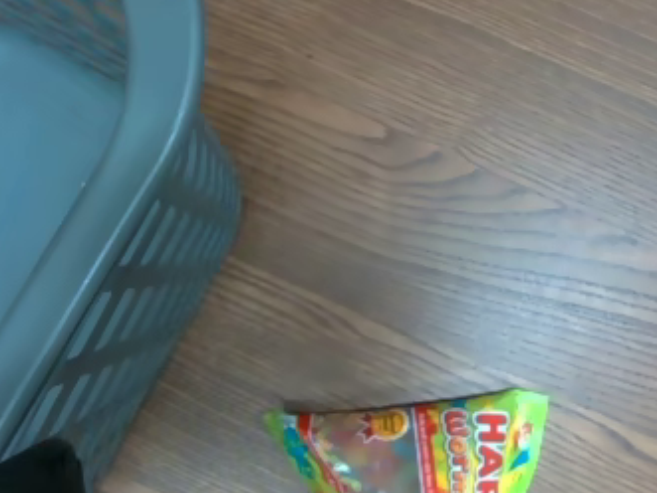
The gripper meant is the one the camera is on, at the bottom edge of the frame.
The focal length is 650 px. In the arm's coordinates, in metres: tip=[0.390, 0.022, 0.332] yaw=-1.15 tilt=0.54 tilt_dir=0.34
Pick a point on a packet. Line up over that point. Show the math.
Packet: at (417, 470)
Going straight down, the gripper lands at: (388, 341)
Gap right in the picture ≈ 0.018 m
Gap up in the picture ≈ -0.074 m
Picture right, in the arm's axes = (cos(yaw), sin(yaw)) = (cos(-1.15), sin(-1.15)) = (0.408, -0.913)
Picture up, in the arm's axes = (-sin(yaw), cos(yaw)) = (0.913, 0.408)
Move = gap right * picture right + gap up * picture up = 0.018 * (0.408, -0.913) + (-0.074) * (0.913, 0.408) = (-0.060, -0.047) m
Target = tip + move = (0.390, 0.022) + (-0.060, -0.047) = (0.330, -0.025) m
Distance to move = sqrt((-0.060)^2 + (-0.047)^2) = 0.076 m
Lined up before the move (within 0.02 m)? 0.076 >= 0.02, so no
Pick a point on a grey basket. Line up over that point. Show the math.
Grey basket: at (6, 191)
Going straight down, the gripper lands at: (388, 341)
Gap right in the picture ≈ -0.259 m
Gap up in the picture ≈ 0.096 m
Picture right, in the arm's axes = (cos(yaw), sin(yaw)) = (cos(-1.15), sin(-1.15)) = (0.408, -0.913)
Picture up, in the arm's axes = (-sin(yaw), cos(yaw)) = (0.913, 0.408)
Move = gap right * picture right + gap up * picture up = -0.259 * (0.408, -0.913) + 0.096 * (0.913, 0.408) = (-0.018, 0.276) m
Target = tip + move = (0.390, 0.022) + (-0.018, 0.276) = (0.372, 0.298) m
Distance to move = sqrt((-0.018)^2 + 0.276^2) = 0.277 m
Lined up before the move (within 0.02 m)? 0.277 >= 0.02, so no
